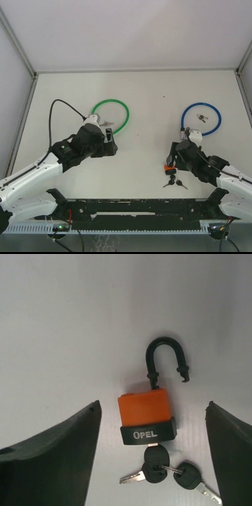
remaining stroke from the jaw tips to the padlock at 147,411 = 0.6 inches.
tool tip to the keys at 163,472 = 3.4 inches.
lateral move to align with the padlock at 147,411 = 0.2 inches to the left.
